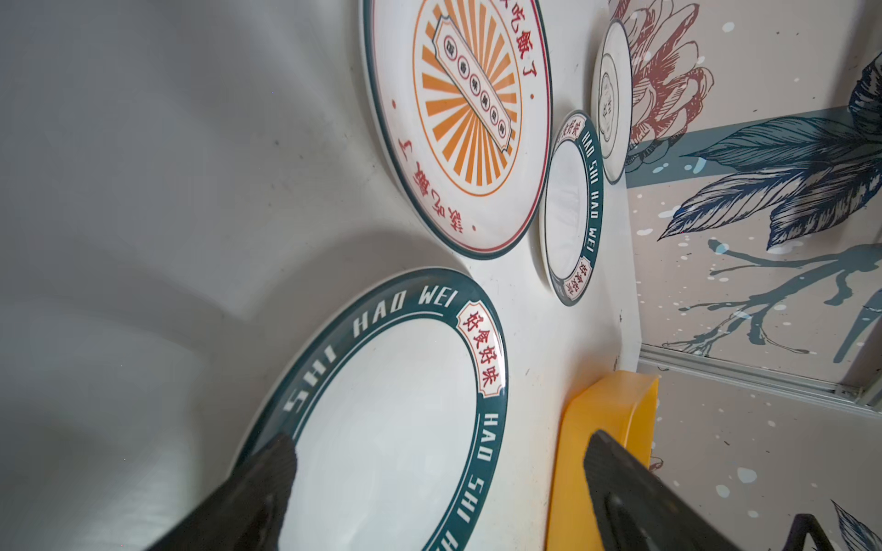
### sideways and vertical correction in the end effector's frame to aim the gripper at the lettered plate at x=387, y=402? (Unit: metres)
left by 0.026 meters and down by 0.040 meters

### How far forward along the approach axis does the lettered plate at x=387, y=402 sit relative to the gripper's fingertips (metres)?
0.050 meters

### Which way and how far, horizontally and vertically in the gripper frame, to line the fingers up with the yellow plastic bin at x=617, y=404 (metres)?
right by 0.208 meters and down by 0.207 meters

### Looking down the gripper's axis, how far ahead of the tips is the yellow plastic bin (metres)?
0.194 meters

